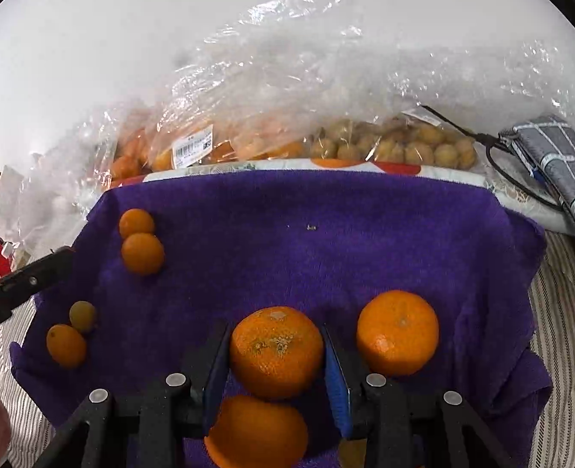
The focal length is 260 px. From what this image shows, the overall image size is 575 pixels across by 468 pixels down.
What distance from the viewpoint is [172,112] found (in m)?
0.239

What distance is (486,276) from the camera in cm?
11.3

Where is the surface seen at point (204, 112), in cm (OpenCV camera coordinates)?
(-8.3, -12.8, 24.4)

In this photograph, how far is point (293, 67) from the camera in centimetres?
21.1

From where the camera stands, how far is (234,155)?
0.226 meters

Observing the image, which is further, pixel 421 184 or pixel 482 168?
pixel 482 168

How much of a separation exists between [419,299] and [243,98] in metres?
0.229

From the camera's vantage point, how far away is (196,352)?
0.085m

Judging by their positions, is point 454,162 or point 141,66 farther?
point 141,66

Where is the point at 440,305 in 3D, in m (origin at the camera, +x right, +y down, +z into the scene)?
(0.085, 0.037, 0.125)

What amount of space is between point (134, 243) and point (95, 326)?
7.7 centimetres

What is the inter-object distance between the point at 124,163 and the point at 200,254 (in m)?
0.178

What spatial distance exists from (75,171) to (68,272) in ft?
0.793

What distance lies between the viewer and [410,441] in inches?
1.78

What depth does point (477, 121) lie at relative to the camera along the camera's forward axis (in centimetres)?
18.1

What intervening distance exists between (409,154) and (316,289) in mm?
140

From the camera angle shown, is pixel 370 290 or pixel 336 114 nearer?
pixel 370 290

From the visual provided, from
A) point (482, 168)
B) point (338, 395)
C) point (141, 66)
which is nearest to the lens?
point (338, 395)

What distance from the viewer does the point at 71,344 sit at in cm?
12.8

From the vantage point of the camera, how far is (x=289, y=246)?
17.2 cm

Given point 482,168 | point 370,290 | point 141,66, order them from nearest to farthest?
point 370,290, point 482,168, point 141,66

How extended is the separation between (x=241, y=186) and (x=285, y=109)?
88mm

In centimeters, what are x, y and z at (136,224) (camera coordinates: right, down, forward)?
(-12.4, -1.0, 19.2)
